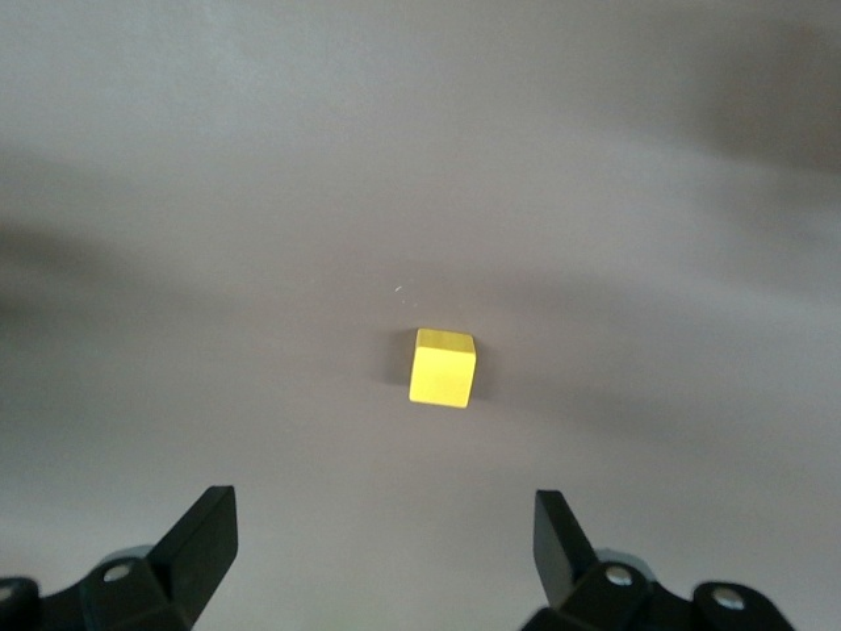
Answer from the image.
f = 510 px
Q1. Can you estimate how wide the yellow block actually is, in centimeters? Leave out the unit.
A1. 5.0

Q2. What distance is the yellow block from the camera at, in centimeters? Leave out the unit.
A2. 41.1

